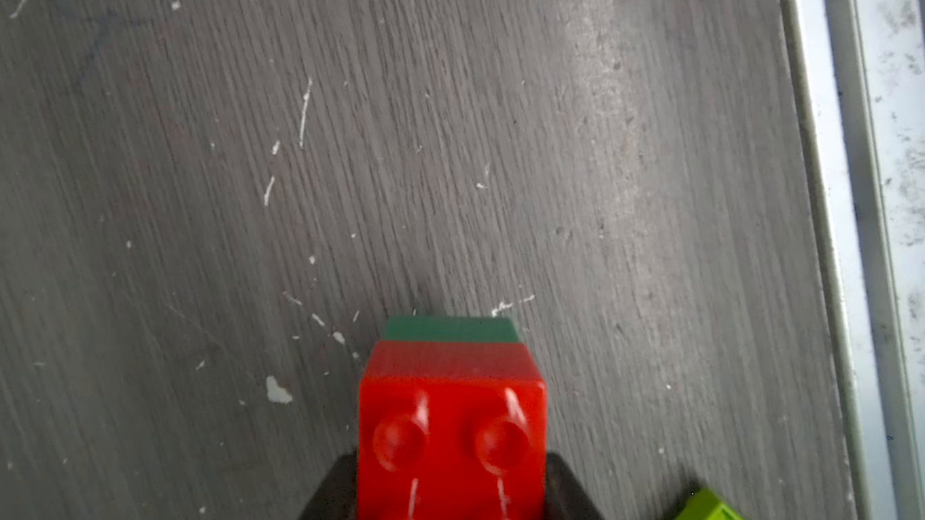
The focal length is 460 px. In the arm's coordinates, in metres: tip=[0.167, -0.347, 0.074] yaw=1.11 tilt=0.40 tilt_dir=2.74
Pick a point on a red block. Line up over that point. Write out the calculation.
Red block: at (450, 468)
Spot straight below the gripper: (440, 482)
Error right in the image ≈ 0.002 m
Error up in the image ≈ 0.017 m
Image right, in the arm's axes = (cos(yaw), sin(yaw)) = (cos(1.11), sin(1.11)) = (0.445, 0.896)
Image up, in the arm's axes = (-sin(yaw), cos(yaw)) = (-0.896, 0.445)
Move = error right · image right + error up · image up = 0.002 · (0.445, 0.896) + 0.017 · (-0.896, 0.445) = (-0.014, 0.009) m
New position = tip + move = (0.167, -0.347) + (-0.014, 0.009) = (0.153, -0.338) m
Distance to move = √((-0.014)² + 0.009²) = 0.017 m
Lined up before moving (within 0.02 m)? 0.017 < 0.02, so yes
